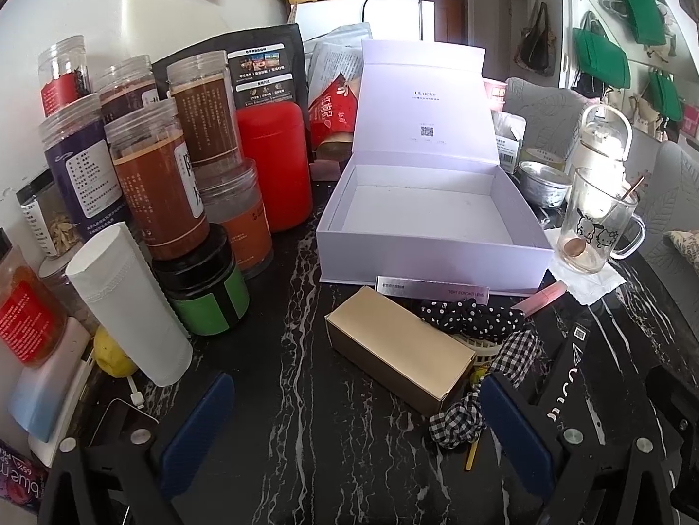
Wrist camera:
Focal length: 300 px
Q: Which horizontal direction does the red canister take toward the pink tube in this image, right or left?
A: right
Q: If the black PUCO box at (x=568, y=385) were picked up and set down at the white cylinder, which way would it have moved across the image: left or right?
A: left
Q: If someone slid the red canister over to the black PUCO box at (x=568, y=385), would it travel up or down in the frame?
A: down
Q: In camera terms, the target is the black PUCO box at (x=568, y=385): what left/right, up/down and forward/back move should the gold carton at (x=399, y=350) make to get there? Give it in metres. Count right and down and forward as positive.
A: (0.126, 0.030, -0.023)
